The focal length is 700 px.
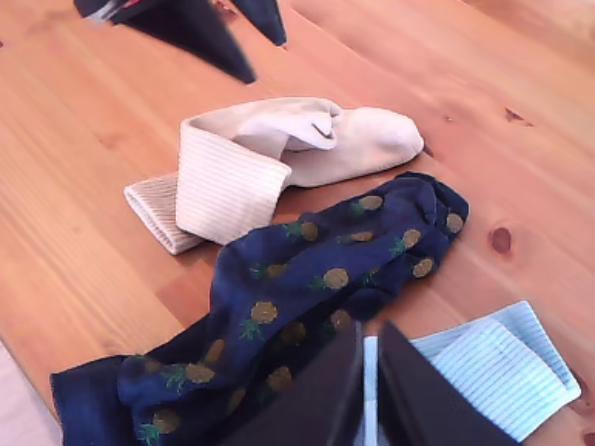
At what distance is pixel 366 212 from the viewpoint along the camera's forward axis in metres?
0.467

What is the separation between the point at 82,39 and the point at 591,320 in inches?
19.31

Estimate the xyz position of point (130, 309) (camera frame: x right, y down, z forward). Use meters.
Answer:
(-0.106, 0.055, 0.462)

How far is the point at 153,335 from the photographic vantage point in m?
0.449

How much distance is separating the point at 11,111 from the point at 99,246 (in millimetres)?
166

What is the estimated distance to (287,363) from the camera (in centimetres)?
41.1

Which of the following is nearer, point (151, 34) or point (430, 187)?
point (151, 34)

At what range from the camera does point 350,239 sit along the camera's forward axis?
0.443m

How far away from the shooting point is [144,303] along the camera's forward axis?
1.522 feet

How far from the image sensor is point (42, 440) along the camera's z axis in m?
0.409

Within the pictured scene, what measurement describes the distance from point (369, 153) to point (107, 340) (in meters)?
0.226

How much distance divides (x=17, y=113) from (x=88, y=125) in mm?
60

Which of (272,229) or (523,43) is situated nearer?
(272,229)

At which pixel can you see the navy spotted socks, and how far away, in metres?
(285, 300), 0.414 metres

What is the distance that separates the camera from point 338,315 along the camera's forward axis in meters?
0.426

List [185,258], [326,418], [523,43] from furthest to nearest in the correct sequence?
[523,43] > [185,258] > [326,418]

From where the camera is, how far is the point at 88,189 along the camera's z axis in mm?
529

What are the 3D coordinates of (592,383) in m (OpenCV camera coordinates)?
(0.180, 0.098, 0.418)
